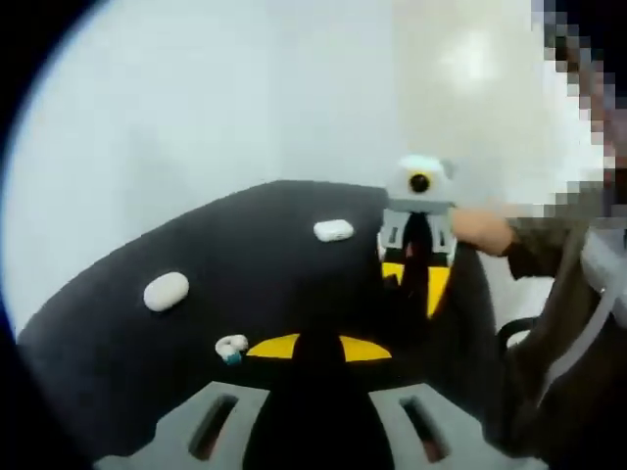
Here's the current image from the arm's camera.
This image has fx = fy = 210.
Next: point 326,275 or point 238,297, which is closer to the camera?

point 238,297

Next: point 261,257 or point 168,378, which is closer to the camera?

point 168,378

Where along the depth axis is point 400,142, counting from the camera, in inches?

23.1 in

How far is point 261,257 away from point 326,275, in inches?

4.0 in

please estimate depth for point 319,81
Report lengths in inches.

23.5 in

